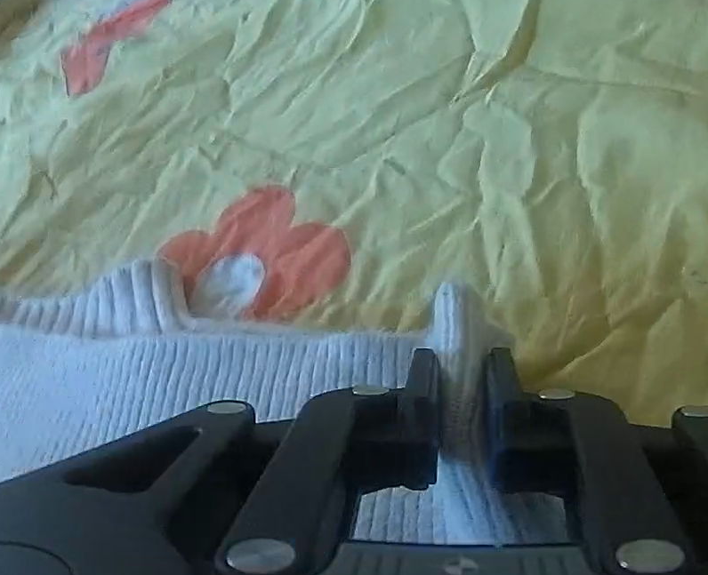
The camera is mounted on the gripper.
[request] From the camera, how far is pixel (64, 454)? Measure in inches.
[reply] 8 in
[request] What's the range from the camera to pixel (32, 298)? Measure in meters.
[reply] 0.29 m
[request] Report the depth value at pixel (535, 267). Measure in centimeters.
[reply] 19 cm
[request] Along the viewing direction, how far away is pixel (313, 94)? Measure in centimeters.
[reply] 29 cm
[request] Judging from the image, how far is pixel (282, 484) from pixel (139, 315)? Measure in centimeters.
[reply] 16 cm
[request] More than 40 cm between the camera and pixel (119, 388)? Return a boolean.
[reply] false
